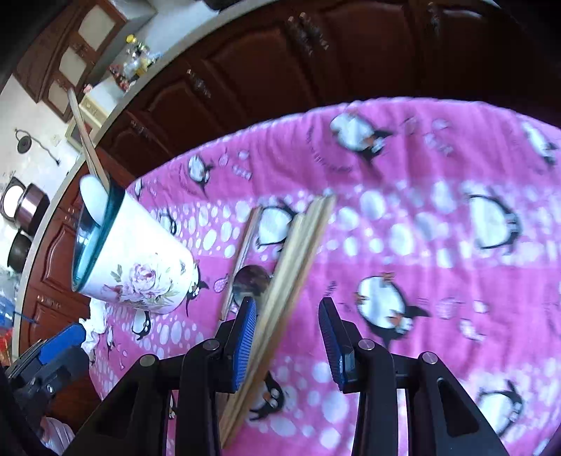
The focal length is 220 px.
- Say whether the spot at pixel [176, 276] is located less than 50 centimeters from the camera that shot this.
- yes
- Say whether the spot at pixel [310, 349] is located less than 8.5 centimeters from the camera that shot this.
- no
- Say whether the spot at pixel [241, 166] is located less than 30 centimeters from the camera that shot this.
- yes
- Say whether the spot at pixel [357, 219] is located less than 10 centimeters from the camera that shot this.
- no
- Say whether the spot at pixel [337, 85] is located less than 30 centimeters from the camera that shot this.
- no
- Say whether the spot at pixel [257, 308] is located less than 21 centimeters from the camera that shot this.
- yes
